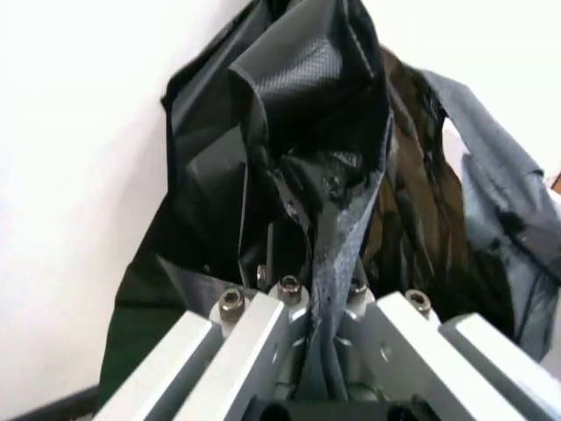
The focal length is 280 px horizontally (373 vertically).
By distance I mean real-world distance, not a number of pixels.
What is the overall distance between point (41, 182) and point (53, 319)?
17.4 cm

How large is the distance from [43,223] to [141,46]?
20.4 centimetres

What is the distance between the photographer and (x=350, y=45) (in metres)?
0.10

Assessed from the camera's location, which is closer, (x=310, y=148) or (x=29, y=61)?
(x=310, y=148)

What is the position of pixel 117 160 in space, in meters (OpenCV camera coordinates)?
(-0.206, -0.049, 0.355)

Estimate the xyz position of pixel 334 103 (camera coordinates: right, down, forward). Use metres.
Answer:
(0.020, -0.031, 0.109)

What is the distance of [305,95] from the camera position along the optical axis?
104 mm

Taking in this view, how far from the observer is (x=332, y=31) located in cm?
10.2

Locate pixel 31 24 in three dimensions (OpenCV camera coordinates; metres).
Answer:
(-0.235, -0.133, 0.264)

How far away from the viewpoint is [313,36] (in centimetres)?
10.2

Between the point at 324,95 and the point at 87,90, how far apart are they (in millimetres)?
313

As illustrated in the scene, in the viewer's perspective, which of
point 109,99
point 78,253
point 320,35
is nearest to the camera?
point 320,35

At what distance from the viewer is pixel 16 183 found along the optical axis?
0.31 m

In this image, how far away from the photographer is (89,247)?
388 millimetres

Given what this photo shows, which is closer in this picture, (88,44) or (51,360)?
(88,44)

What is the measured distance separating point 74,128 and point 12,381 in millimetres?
327

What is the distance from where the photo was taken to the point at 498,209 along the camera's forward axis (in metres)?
0.15

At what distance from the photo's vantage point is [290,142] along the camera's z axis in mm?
113

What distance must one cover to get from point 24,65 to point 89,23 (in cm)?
6.8

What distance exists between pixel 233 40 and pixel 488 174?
28.1 cm

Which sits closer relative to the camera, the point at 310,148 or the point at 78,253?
the point at 310,148

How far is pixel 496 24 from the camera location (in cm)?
60.8

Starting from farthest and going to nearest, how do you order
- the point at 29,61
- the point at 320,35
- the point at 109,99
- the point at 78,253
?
the point at 78,253 → the point at 109,99 → the point at 29,61 → the point at 320,35
